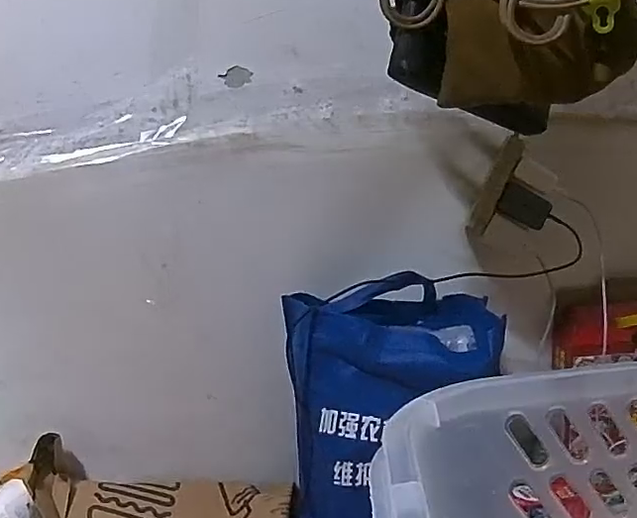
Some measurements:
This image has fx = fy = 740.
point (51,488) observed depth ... 0.94 m.
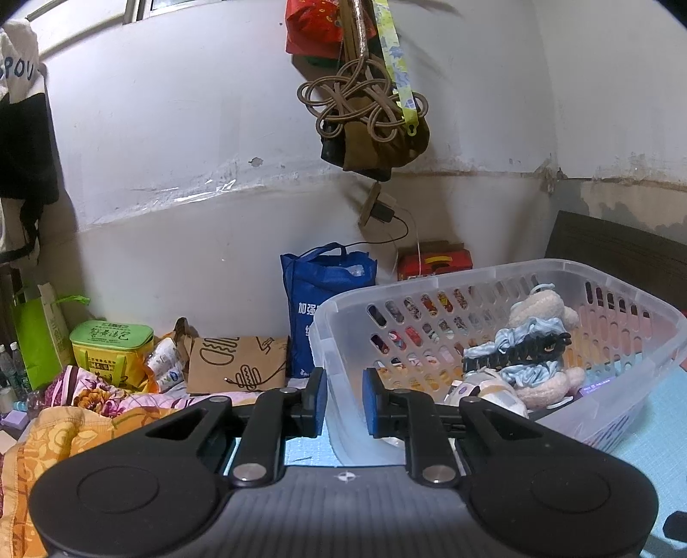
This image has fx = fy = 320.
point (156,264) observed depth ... 0.85 m.
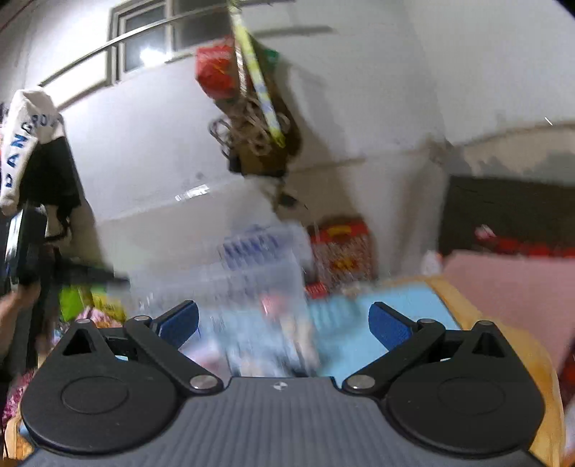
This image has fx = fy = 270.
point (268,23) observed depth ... 0.99 m.
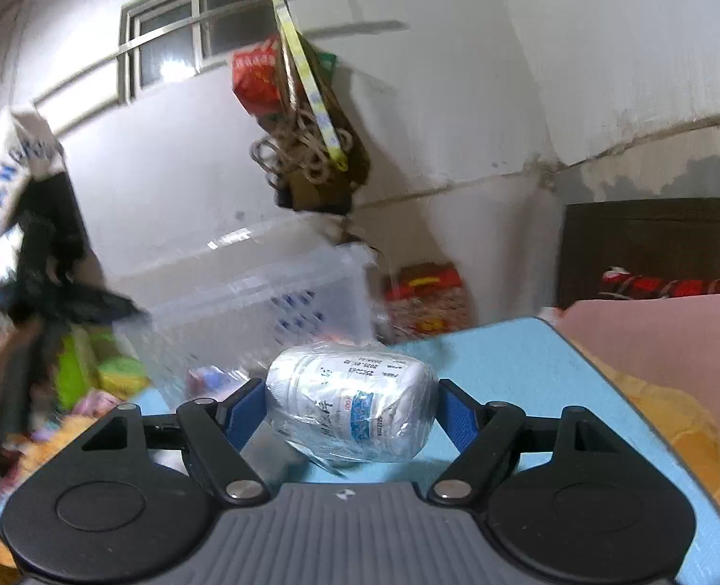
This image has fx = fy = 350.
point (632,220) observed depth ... 0.80 m.
